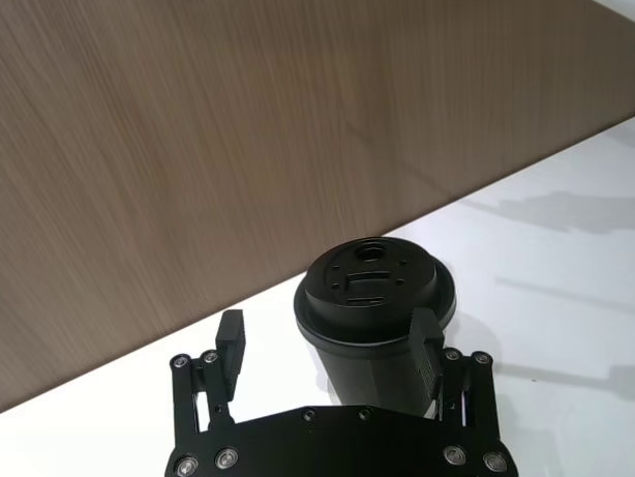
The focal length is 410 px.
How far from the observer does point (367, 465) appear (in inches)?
4.34

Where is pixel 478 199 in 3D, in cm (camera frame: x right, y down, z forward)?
(18.9, -4.6, 47.9)

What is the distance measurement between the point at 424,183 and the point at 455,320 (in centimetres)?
18.9

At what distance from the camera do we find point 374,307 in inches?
7.58

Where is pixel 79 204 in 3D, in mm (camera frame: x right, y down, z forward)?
(-183, -26, 308)

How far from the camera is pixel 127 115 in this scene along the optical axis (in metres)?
0.301

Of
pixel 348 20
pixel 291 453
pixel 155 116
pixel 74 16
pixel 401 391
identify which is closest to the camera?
pixel 291 453

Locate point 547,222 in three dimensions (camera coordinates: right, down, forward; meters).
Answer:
(0.234, -0.016, 0.412)

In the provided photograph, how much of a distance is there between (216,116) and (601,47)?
1.624 ft

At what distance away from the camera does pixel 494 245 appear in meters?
0.396

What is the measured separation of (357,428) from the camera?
12.0 cm

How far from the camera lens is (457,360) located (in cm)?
15.1

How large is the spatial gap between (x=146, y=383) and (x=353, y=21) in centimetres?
35.4

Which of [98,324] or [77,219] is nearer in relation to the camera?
[77,219]

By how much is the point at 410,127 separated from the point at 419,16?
10.3 cm

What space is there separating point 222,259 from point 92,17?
21.2 cm

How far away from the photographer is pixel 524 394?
0.834 feet

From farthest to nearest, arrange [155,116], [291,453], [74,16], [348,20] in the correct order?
1. [348,20]
2. [155,116]
3. [74,16]
4. [291,453]

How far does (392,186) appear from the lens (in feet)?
1.450

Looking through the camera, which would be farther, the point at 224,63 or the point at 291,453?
the point at 224,63

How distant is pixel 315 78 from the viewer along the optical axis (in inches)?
14.05

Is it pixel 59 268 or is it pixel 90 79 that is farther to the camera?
pixel 59 268

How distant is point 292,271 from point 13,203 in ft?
0.797
